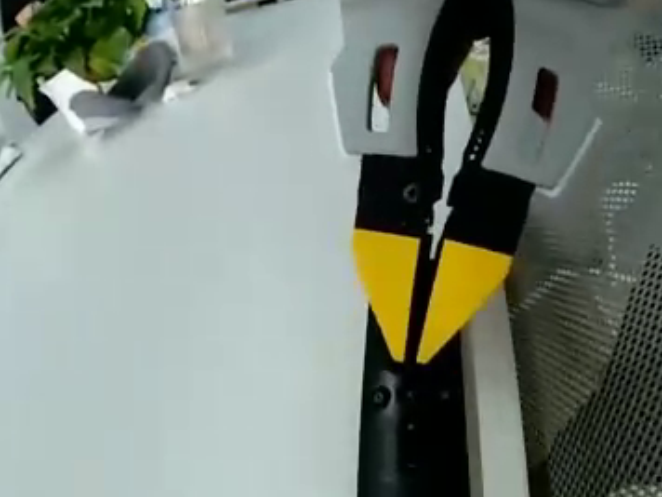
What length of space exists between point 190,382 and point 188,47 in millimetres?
532

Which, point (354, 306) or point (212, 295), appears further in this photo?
point (212, 295)

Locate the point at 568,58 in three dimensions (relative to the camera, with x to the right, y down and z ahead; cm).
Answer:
(6.3, -6.0, 9.0)

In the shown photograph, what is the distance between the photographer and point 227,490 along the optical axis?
13.5cm

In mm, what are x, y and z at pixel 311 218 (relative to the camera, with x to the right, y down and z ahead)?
(-12, -18, 240)

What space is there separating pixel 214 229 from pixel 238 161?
0.084 m

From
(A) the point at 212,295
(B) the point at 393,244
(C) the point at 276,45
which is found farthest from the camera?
(C) the point at 276,45

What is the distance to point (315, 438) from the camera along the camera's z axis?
14.4cm

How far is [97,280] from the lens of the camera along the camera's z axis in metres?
0.253

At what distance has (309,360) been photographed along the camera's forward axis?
170mm

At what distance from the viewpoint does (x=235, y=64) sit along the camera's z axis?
0.568m

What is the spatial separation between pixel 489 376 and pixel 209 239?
18.8cm

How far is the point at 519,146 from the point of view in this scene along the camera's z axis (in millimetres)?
103

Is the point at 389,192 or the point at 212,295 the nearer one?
the point at 389,192

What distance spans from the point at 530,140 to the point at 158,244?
0.238 metres

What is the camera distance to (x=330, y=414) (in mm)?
150

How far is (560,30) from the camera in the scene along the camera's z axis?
87mm
